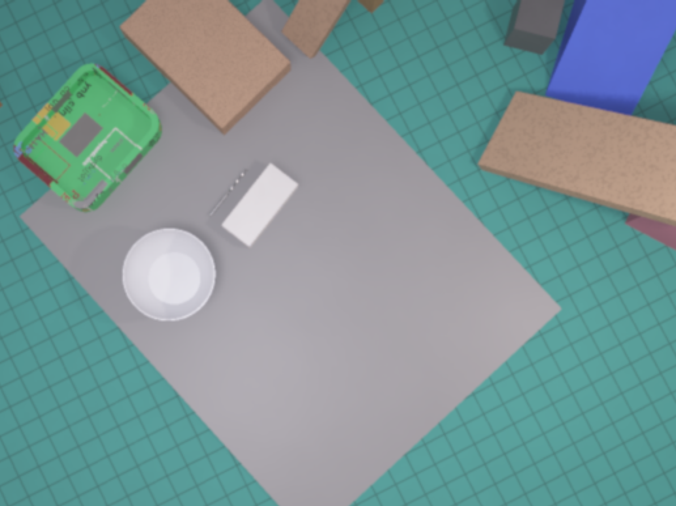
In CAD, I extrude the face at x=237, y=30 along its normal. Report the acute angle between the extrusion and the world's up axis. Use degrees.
0 deg.

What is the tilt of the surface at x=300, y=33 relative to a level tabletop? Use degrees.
47 deg.

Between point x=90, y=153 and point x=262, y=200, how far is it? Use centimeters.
19 centimetres.

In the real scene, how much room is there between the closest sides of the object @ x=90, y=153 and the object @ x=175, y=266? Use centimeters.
7 centimetres.

